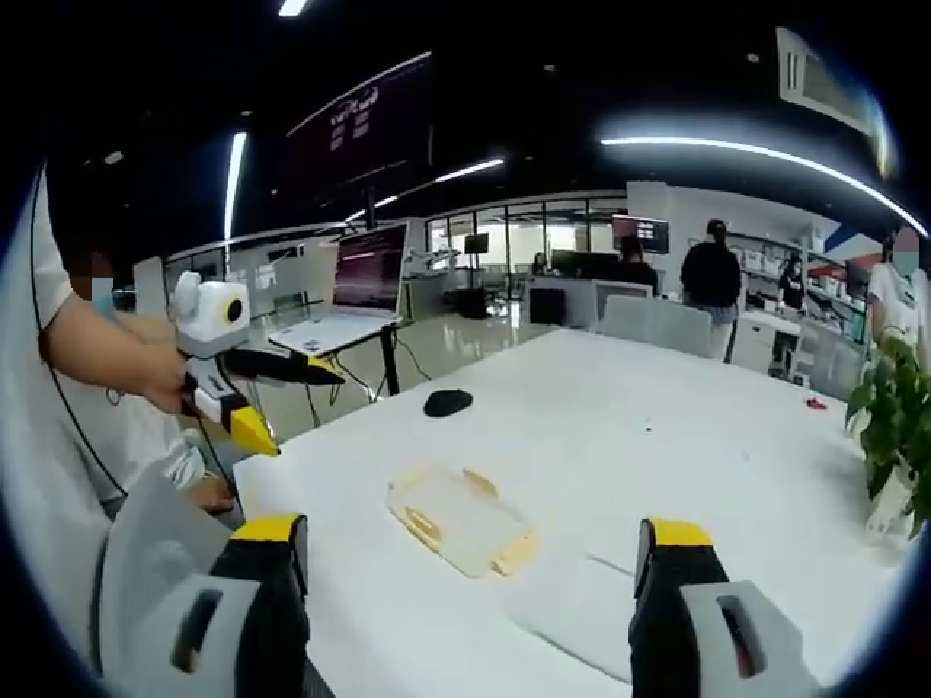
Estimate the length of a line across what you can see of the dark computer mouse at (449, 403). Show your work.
Physical size ≈ 9.0 cm
Opposite edges: (425, 403), (470, 403)
Size in pixels = 470 - 425 = 45 px
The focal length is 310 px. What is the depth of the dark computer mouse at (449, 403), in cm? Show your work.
Depth = focal length * physical size / size in pixels = 310 * 9.0 / 45 = 62.0 cm
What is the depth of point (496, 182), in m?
4.930
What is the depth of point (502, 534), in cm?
31.5
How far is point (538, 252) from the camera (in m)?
5.078
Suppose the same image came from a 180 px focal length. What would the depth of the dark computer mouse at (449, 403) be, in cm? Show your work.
Depth = focal length * physical size / size in pixels = 180 * 9.0 / 45 = 36.0 cm
